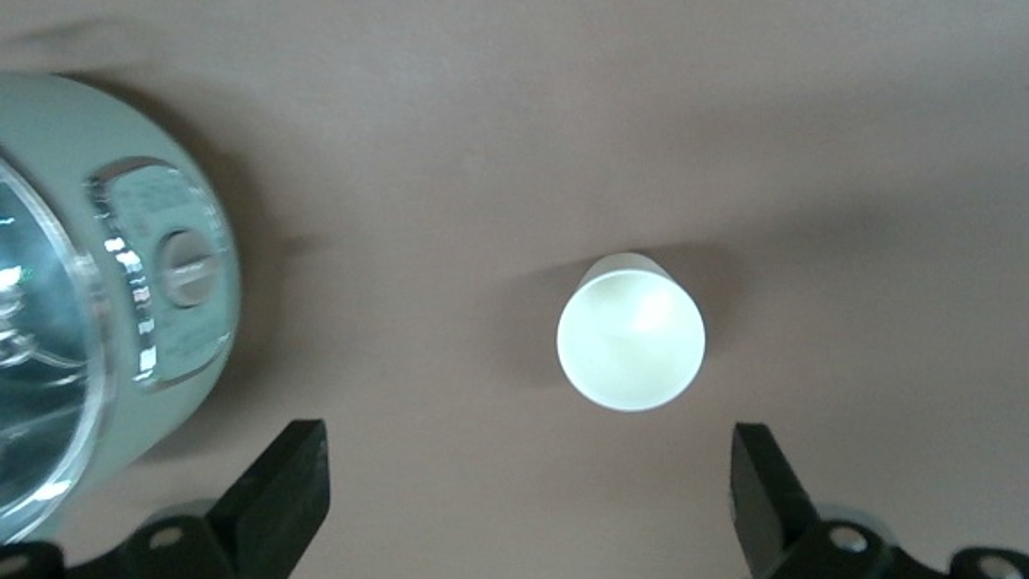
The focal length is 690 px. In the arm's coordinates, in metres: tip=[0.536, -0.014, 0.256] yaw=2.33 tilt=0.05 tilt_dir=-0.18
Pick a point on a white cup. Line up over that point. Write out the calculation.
White cup: at (624, 335)
Spot straight below the gripper: (573, 248)
Error right in the picture ≈ 0.029 m
Error up in the picture ≈ -0.032 m
Picture right, in the arm's axes = (cos(yaw), sin(yaw)) = (cos(2.33), sin(2.33)) = (-0.688, 0.725)
Picture up, in the arm's axes = (-sin(yaw), cos(yaw)) = (-0.725, -0.688)
Move = error right * picture right + error up * picture up = 0.029 * (-0.688, 0.725) + (-0.032) * (-0.725, -0.688) = (0.003, 0.043) m
Goal = tip + move = (0.536, -0.014) + (0.003, 0.043) = (0.539, 0.029) m
Distance to move = sqrt(0.003^2 + 0.043^2) = 0.043 m
Already lined up (within 0.02 m)? 0.043 >= 0.02, so no
